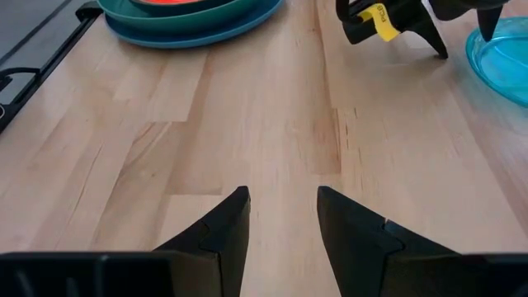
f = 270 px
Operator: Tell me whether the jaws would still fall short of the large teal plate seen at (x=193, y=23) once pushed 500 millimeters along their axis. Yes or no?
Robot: No.
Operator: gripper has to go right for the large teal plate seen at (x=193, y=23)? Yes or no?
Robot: No.
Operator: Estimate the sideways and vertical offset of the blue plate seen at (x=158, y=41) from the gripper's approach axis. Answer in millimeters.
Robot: Left by 135 millimeters, up by 65 millimeters.
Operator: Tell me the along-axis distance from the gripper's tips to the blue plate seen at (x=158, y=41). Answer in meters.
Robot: 0.246 meters.
